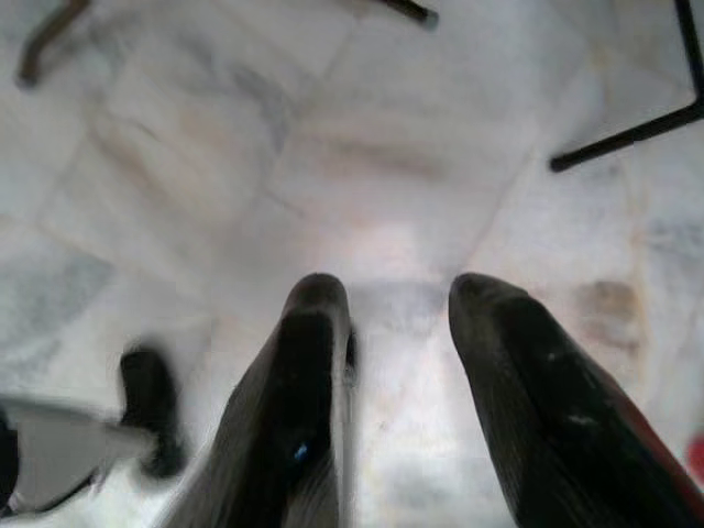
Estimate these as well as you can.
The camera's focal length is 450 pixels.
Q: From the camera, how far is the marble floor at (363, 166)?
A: Maybe 668 mm.
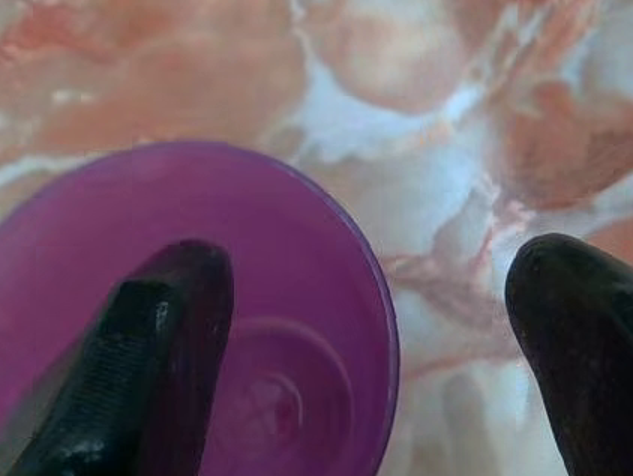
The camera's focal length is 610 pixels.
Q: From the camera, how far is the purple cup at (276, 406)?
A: Maybe 169 mm.
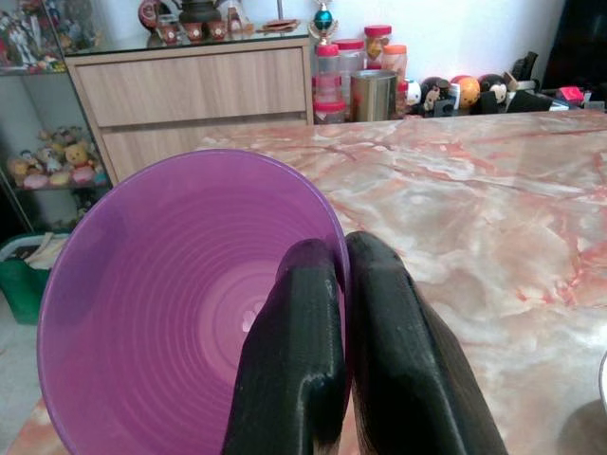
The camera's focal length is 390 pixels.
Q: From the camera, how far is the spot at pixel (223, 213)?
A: Maybe 136 mm.
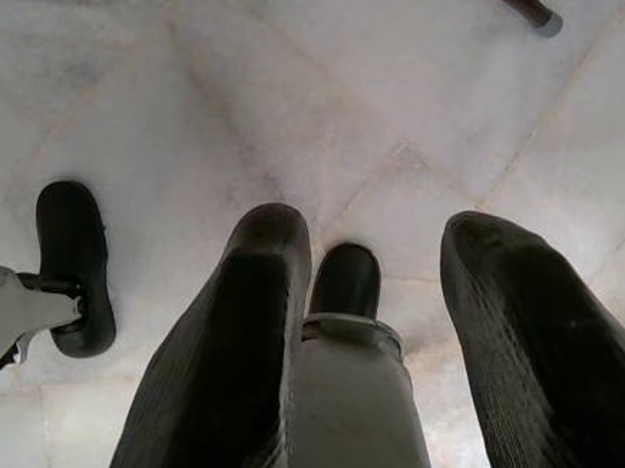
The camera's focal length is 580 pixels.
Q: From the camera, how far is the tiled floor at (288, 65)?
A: Maybe 647 mm.
